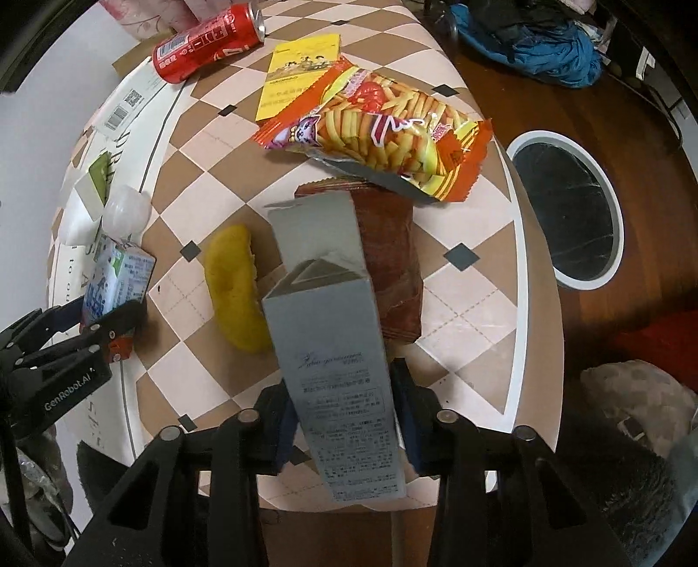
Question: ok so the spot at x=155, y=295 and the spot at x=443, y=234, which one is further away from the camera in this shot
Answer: The spot at x=155, y=295, by depth.

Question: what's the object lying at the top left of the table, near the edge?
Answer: a drink can

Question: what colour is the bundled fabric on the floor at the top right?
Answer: blue and black

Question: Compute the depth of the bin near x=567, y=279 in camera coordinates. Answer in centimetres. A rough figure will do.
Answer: About 27 cm.

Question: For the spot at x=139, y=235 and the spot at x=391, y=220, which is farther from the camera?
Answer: The spot at x=139, y=235 is further away.

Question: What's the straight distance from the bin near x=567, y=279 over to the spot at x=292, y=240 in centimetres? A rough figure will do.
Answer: Roughly 35 cm.

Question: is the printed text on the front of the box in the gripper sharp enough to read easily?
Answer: No, the small print is too soft and tiny to read easily.

